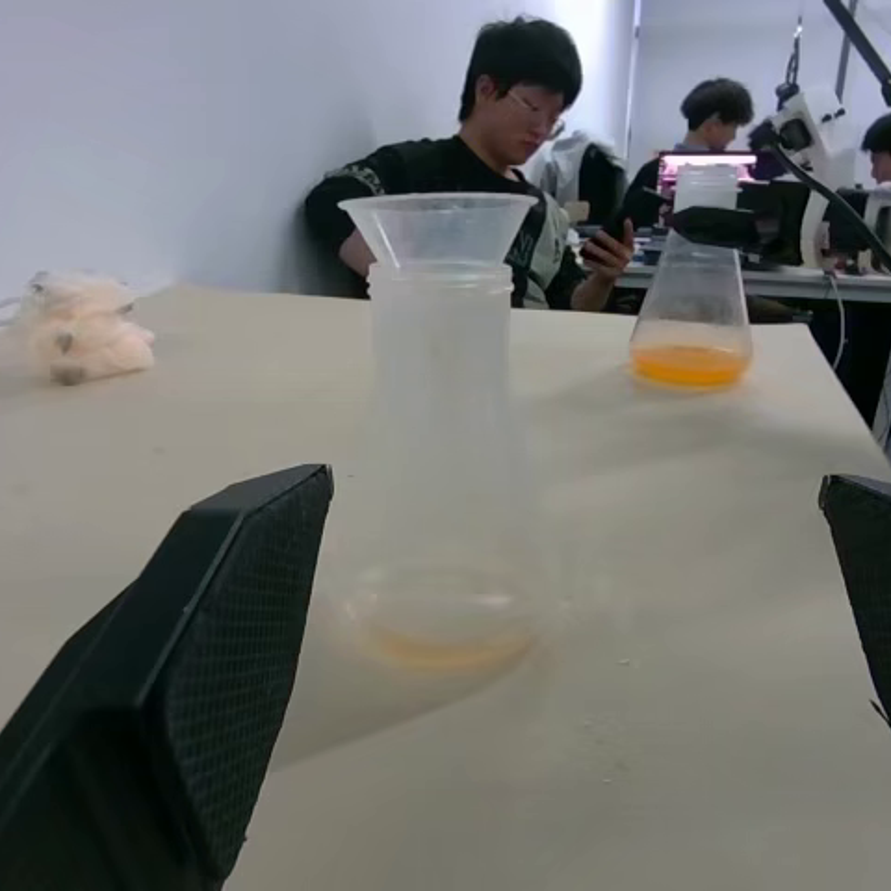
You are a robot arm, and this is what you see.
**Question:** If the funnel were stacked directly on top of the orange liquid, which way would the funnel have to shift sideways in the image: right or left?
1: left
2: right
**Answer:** 2

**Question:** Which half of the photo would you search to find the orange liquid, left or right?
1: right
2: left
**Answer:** 1

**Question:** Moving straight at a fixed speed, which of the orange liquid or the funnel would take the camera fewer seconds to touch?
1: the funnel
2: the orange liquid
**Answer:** 1

